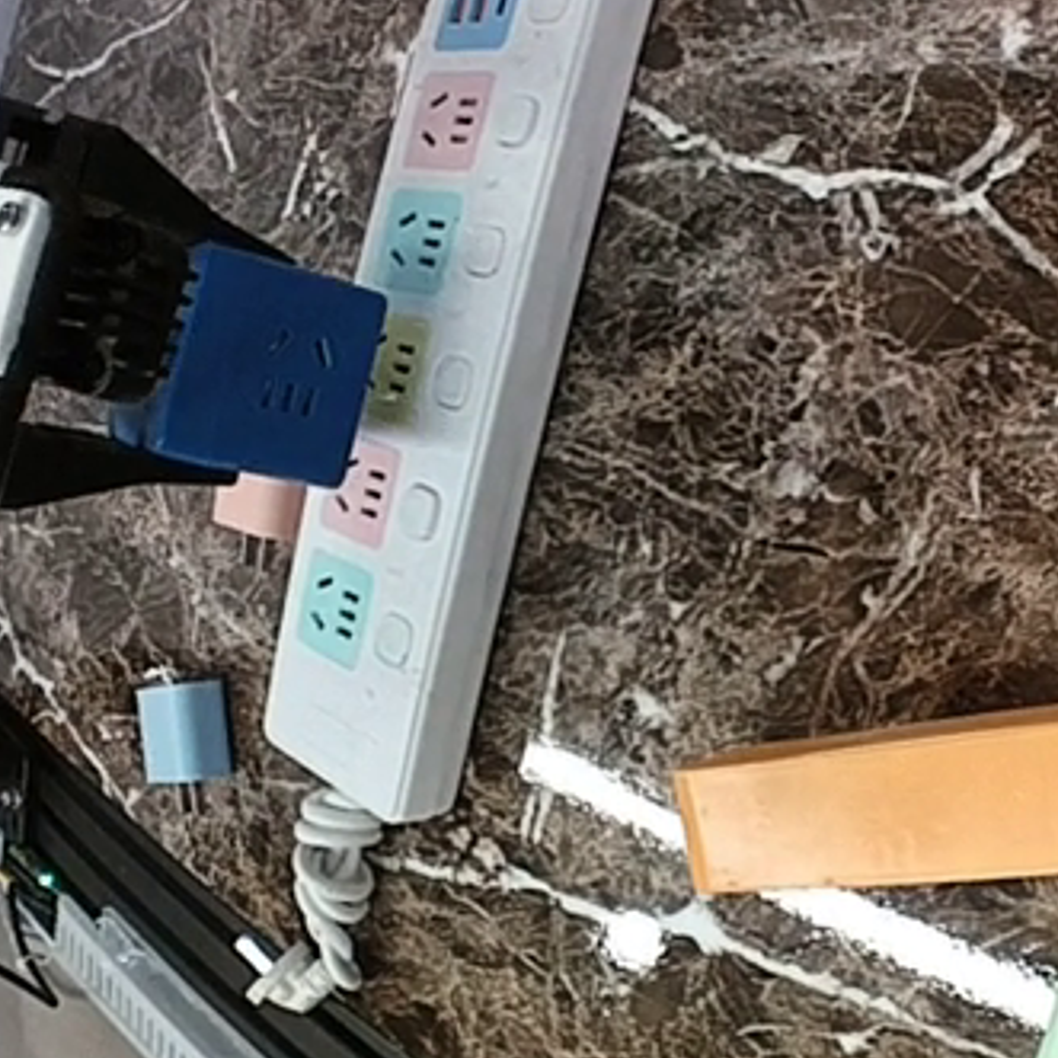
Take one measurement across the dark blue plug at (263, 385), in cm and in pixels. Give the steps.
Actual span ≈ 5.9 cm
Endpoints: (239, 473), (296, 266)
Span in the image = √((296 - 239)² + (473 - 266)²) = 215 px
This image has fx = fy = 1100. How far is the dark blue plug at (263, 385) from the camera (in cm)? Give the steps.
Distance = focal length × actual span / span in the image = 1100 × 5.9 / 215 = 30.2 cm
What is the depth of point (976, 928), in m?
0.26
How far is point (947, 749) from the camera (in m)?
0.22
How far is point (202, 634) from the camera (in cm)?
46.8
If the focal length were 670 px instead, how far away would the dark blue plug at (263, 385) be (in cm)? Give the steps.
Distance = focal length × actual span / span in the image = 670 × 5.9 / 215 = 18.4 cm
